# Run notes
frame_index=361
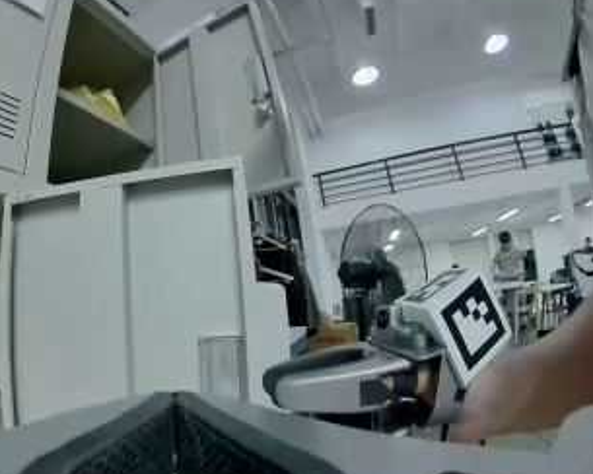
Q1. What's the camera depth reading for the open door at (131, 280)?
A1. Somewhere near 9 in.

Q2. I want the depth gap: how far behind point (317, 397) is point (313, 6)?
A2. It's 146 in farther away.

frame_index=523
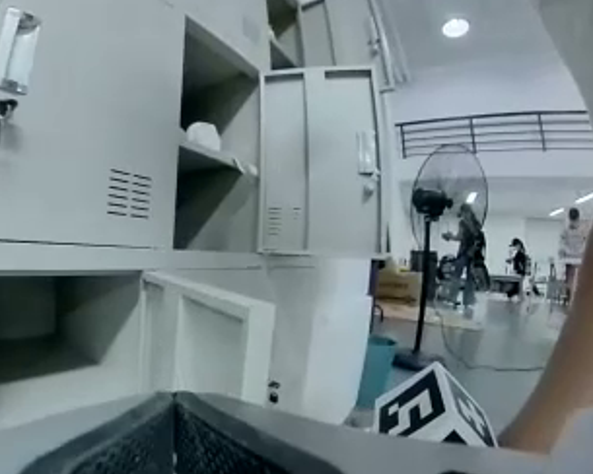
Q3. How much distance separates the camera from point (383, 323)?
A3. Approximately 139 in.

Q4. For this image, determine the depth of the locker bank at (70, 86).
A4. Roughly 10 in from the viewpoint.

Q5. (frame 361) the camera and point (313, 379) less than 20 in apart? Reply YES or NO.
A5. YES

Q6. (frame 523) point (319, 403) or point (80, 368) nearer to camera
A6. It looks like point (80, 368) is nearer.

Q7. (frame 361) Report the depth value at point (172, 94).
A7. The camera is 22 in from point (172, 94).

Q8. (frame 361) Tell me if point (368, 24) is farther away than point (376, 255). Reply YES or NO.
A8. YES

